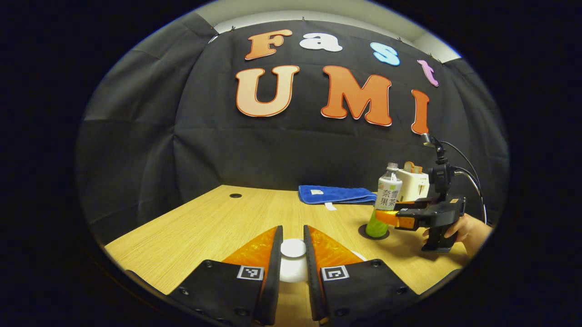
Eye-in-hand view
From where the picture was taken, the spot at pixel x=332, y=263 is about 78mm away.
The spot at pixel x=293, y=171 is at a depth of 696mm.
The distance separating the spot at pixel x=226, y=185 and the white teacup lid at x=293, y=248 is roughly 724mm.
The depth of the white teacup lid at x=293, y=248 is 105mm.
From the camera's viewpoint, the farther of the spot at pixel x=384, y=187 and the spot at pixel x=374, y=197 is the spot at pixel x=374, y=197.
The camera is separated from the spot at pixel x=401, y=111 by 538mm.
